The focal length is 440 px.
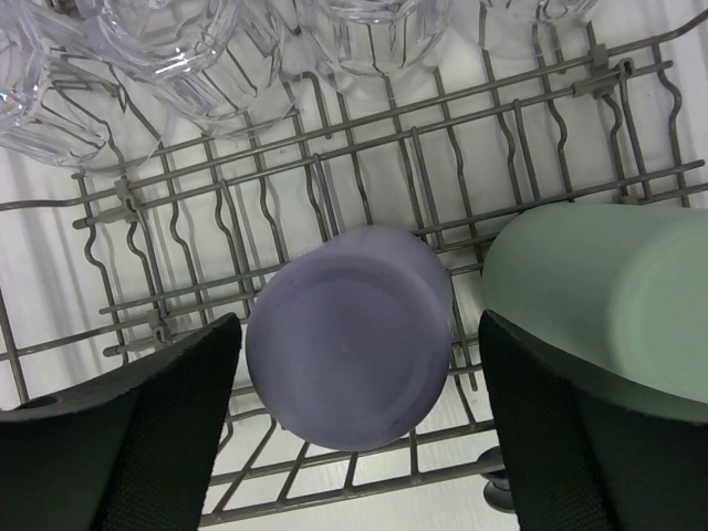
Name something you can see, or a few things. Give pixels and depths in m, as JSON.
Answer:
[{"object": "lavender cup", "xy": [349, 332], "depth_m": 0.123}, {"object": "light green cup", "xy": [603, 293], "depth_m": 0.121}]

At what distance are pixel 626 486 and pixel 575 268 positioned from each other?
87 millimetres

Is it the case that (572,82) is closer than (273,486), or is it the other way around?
(572,82)

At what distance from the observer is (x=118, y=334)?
0.277m

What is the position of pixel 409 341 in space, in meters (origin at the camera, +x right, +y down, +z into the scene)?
(0.014, 0.021, 0.121)

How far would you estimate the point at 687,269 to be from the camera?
11.3 cm

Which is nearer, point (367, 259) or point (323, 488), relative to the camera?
point (367, 259)

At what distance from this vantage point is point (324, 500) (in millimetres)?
177

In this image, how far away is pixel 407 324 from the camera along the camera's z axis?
0.398 ft

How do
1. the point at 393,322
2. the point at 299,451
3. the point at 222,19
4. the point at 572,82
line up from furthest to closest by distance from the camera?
the point at 299,451
the point at 572,82
the point at 222,19
the point at 393,322

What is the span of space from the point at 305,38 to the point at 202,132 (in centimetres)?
8.4

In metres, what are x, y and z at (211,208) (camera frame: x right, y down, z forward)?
(-0.092, -0.036, 0.269)

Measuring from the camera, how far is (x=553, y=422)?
8.8cm

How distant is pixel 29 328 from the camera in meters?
0.289

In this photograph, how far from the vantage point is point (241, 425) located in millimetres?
279

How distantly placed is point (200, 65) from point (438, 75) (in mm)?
135

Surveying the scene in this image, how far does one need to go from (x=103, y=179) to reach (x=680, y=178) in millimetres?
345

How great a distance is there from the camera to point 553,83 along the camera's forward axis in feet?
0.802
